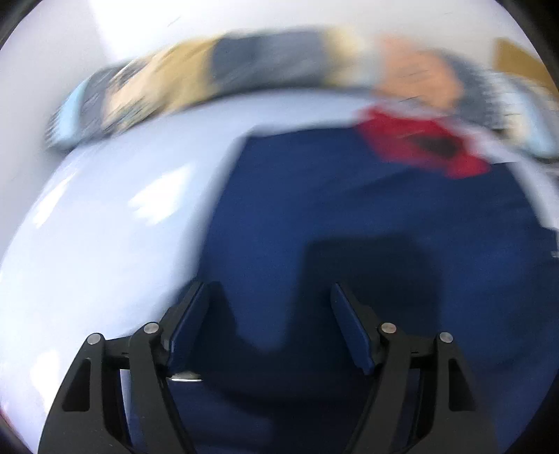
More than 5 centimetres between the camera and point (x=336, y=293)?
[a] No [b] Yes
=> b
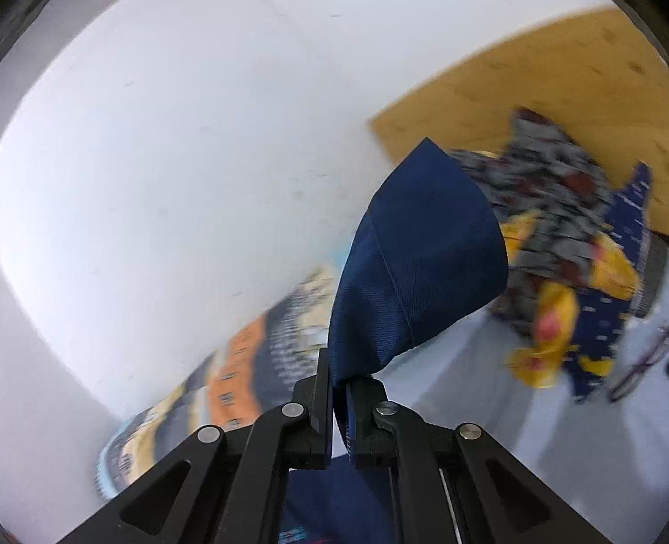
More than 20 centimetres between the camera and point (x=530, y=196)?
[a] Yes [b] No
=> a
